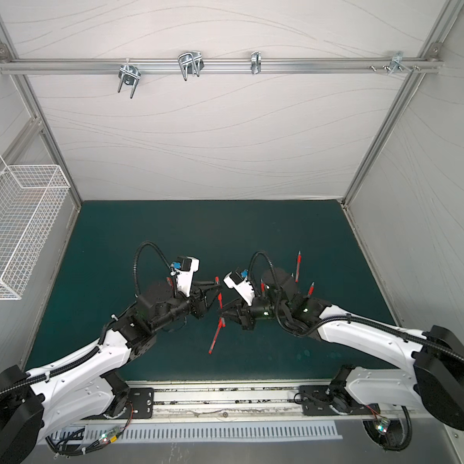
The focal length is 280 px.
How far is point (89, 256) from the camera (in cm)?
105.5
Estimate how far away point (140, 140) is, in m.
1.043
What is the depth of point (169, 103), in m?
0.936
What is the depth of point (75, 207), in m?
1.249
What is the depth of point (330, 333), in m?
0.571
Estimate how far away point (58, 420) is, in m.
0.499
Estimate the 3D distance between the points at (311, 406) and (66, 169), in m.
1.145
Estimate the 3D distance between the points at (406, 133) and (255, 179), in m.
0.527
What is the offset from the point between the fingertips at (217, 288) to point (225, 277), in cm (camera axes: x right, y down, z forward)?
1.8, -3.4, -2.3
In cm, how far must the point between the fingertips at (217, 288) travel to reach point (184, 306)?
12.0
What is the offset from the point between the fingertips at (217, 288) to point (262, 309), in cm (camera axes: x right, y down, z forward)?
10.7, 3.7, -6.1
